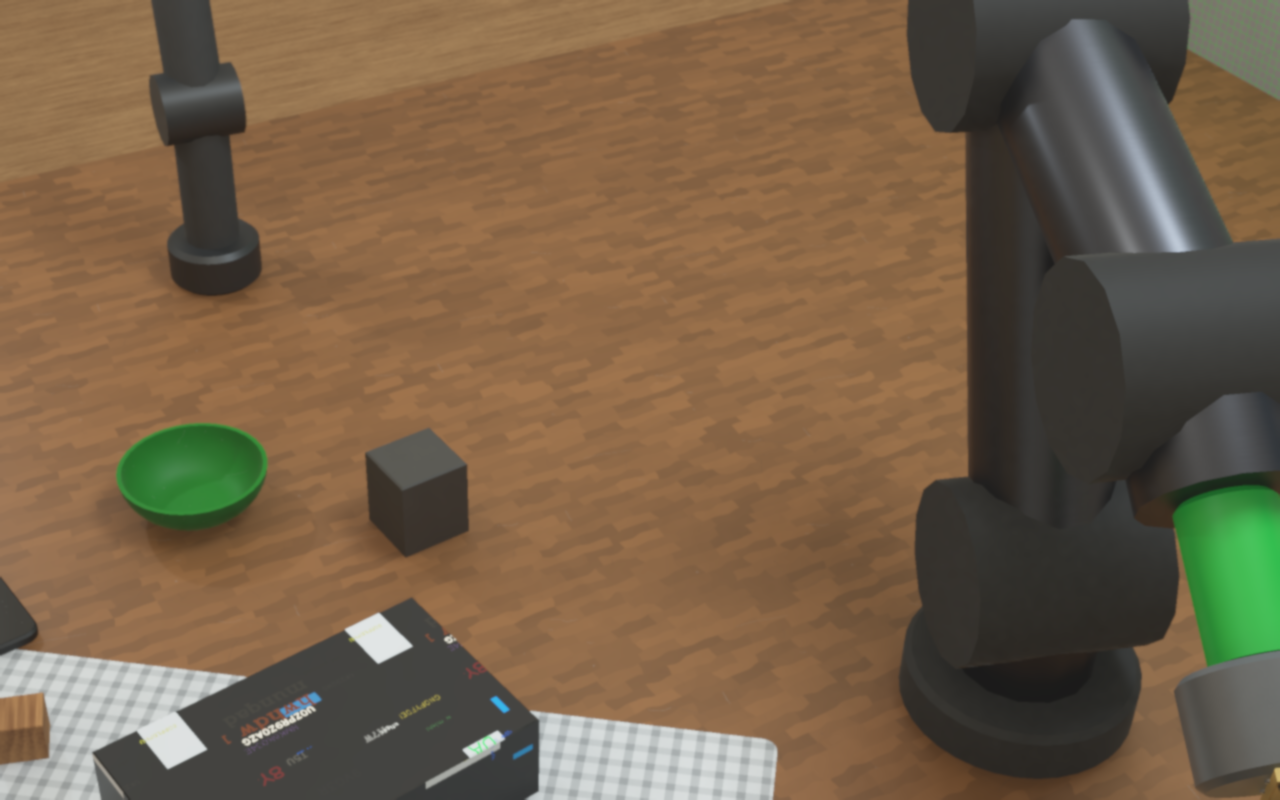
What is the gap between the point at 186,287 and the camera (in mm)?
1457

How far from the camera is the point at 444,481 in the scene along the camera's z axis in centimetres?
120.8

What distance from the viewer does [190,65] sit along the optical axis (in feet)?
4.49

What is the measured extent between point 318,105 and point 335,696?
2.58 metres

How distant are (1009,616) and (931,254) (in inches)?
22.45

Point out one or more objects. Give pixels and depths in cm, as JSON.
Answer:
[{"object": "bowl", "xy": [192, 475], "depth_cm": 127.6}]

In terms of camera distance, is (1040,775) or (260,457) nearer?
(1040,775)

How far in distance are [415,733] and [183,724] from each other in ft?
0.41

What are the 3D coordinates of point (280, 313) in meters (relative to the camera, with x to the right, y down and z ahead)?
(-0.271, -0.065, 1.444)

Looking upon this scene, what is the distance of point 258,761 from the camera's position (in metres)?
1.00

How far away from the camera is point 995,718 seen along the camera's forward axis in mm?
1077

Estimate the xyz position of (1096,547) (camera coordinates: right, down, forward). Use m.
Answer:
(0.246, 0.079, 1.031)

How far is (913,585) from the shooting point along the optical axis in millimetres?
1219

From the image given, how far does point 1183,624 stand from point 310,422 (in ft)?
1.97

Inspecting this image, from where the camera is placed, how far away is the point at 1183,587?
122.6 cm

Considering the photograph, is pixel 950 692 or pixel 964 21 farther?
pixel 950 692

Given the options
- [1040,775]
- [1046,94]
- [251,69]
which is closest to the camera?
[1046,94]

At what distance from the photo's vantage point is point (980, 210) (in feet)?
3.33
